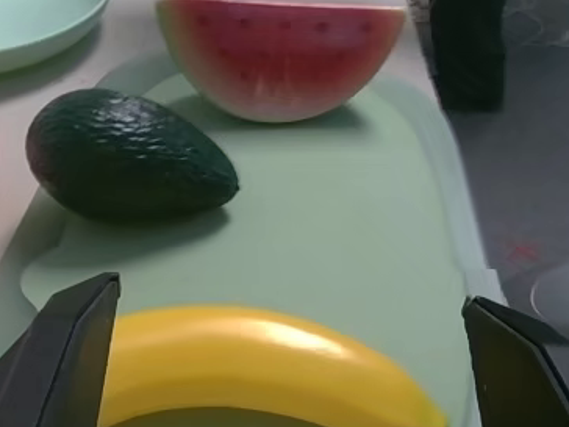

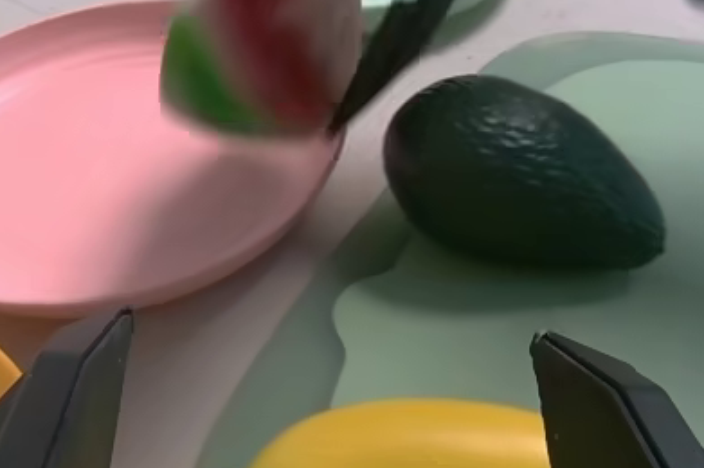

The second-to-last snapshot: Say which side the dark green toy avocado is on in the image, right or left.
Left

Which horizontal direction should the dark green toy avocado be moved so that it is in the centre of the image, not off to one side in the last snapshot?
Left

